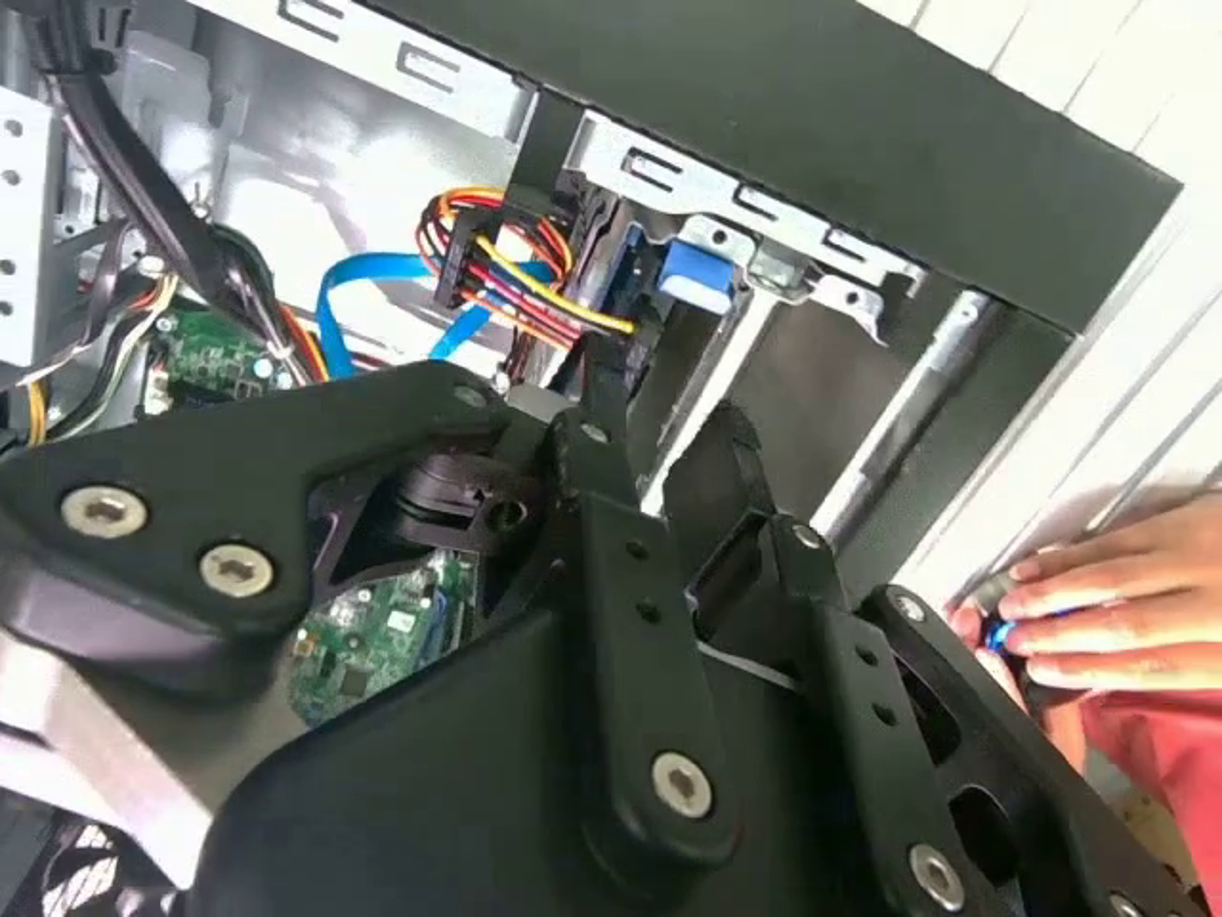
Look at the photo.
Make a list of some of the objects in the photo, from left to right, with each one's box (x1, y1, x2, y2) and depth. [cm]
- green circuit board: [158, 308, 277, 401], 32.8 cm
- multicolored wire bundle: [279, 304, 330, 382], 27.3 cm
- green circuit board: [290, 550, 477, 726], 41.4 cm
- blue flat cable: [315, 252, 552, 378], 20.0 cm
- multicolored wire bundle: [416, 187, 636, 352], 17.8 cm

